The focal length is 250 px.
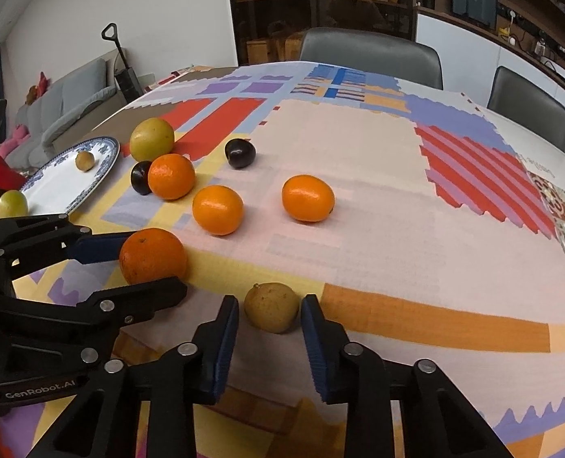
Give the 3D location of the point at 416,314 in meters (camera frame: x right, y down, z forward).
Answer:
(0.077, 0.048, 0.123)

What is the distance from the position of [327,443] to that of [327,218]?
138 mm

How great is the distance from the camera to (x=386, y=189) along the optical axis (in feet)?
0.63

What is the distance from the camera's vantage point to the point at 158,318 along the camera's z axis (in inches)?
4.95

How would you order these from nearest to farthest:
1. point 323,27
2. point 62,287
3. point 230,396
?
point 230,396, point 62,287, point 323,27

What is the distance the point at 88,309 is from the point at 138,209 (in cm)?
12.9

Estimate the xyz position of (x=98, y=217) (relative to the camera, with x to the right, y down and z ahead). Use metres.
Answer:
(-0.167, -0.012, 0.185)

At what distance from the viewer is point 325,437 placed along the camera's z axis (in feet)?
0.28

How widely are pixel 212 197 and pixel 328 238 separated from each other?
0.08 meters

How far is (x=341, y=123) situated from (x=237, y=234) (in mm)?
198

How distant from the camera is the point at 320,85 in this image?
38.5 cm

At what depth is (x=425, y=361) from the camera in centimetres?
6.7

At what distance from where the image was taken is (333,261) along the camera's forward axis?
149 mm

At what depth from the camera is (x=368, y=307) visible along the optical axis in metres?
0.13

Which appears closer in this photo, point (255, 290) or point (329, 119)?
point (255, 290)

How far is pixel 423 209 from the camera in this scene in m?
0.18

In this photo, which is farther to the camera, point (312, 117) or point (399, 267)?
point (312, 117)

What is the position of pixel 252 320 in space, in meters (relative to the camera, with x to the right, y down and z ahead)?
(-0.014, 0.044, 0.113)

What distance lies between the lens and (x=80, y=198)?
0.620ft

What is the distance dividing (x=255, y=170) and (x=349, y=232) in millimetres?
100

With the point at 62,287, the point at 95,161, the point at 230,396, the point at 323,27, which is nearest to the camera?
the point at 230,396

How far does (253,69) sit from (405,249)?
536 mm

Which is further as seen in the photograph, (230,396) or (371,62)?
(371,62)
